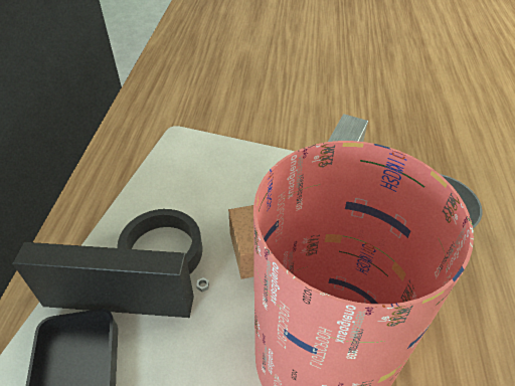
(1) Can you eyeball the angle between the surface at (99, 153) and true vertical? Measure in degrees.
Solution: 90 degrees
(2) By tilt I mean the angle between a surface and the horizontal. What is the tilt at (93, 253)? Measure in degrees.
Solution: 0 degrees
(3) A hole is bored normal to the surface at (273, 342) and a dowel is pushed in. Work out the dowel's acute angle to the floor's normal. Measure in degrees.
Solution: 90 degrees
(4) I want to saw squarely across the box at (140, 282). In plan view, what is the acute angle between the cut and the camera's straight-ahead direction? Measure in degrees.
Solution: 5 degrees
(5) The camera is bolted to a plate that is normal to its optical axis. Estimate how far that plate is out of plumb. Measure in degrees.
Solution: 47 degrees
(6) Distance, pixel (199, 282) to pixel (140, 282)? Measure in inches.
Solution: 3.4 inches
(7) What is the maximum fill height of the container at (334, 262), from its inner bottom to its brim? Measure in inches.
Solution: 8.5 inches
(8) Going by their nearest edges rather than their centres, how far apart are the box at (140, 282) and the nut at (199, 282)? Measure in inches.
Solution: 0.4 inches
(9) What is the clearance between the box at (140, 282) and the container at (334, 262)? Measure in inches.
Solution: 3.0 inches
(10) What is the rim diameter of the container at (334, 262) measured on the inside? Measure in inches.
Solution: 5.2 inches
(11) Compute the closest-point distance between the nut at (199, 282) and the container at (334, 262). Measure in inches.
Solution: 2.9 inches
